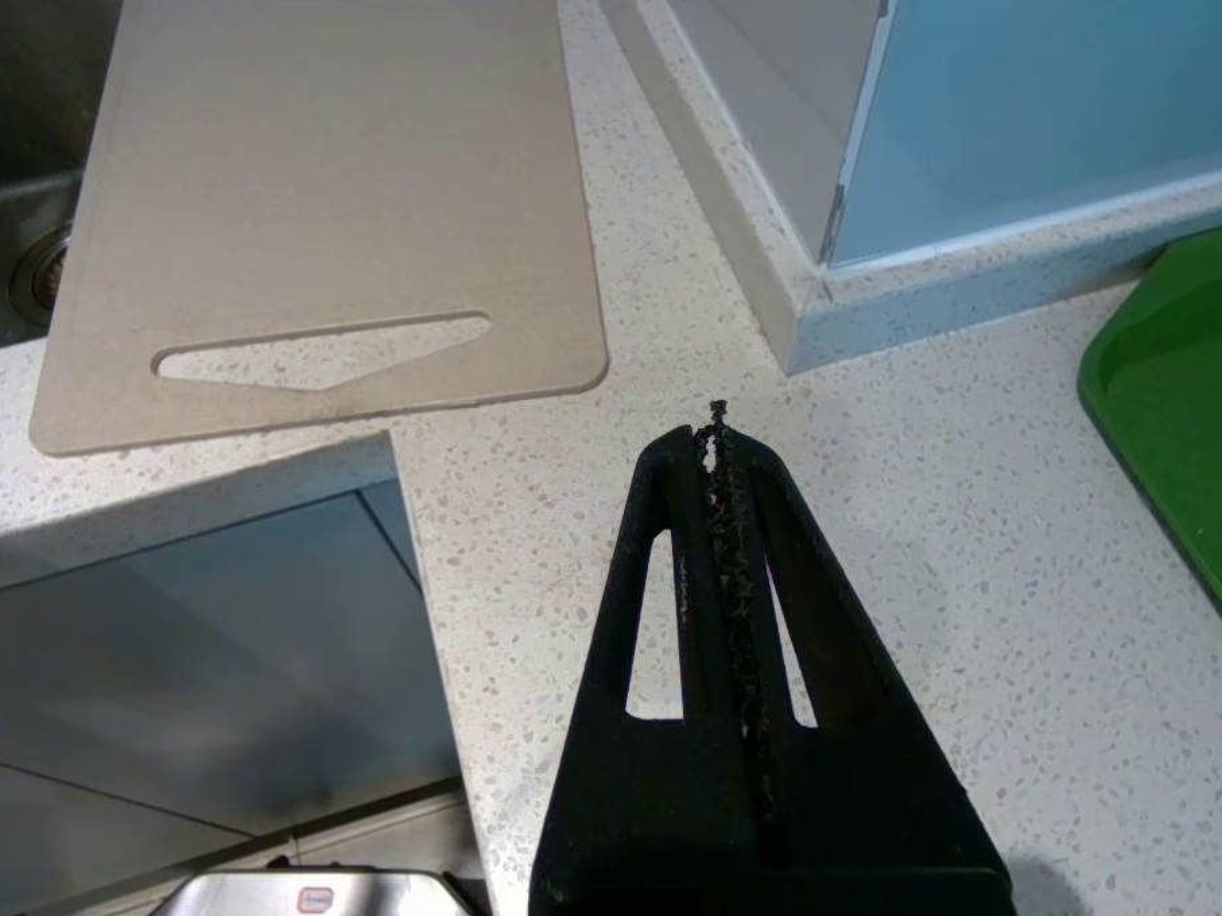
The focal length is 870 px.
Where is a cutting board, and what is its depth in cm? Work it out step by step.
Pixel: (330, 183)
Edge pixels: (74, 230), (578, 168)
Size in the image = √((578 - 74)² + (230 - 168)²) = 508 px
Real size ≈ 23.7 cm
Distance from the camera = focal length × real size / size in the image = 870 × 23.7 / 508 = 40.6 cm
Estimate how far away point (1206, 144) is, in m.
0.34
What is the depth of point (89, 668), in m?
0.46
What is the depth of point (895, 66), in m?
0.27
